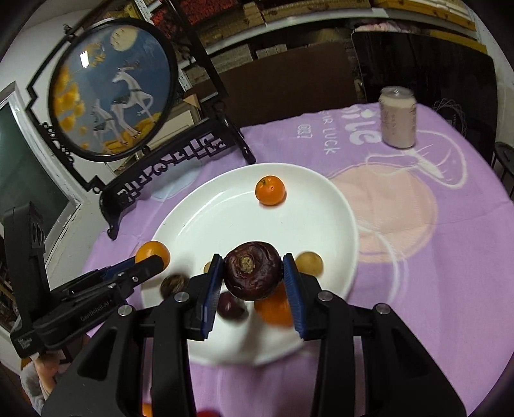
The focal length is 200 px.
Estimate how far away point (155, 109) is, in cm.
31.4
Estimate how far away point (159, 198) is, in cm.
41.9
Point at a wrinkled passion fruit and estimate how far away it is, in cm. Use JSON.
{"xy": [252, 267], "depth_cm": 11.8}
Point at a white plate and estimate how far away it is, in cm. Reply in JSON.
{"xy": [222, 215], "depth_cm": 28.2}
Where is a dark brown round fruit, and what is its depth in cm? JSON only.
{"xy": [231, 307], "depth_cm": 15.8}
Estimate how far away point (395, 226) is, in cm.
17.4
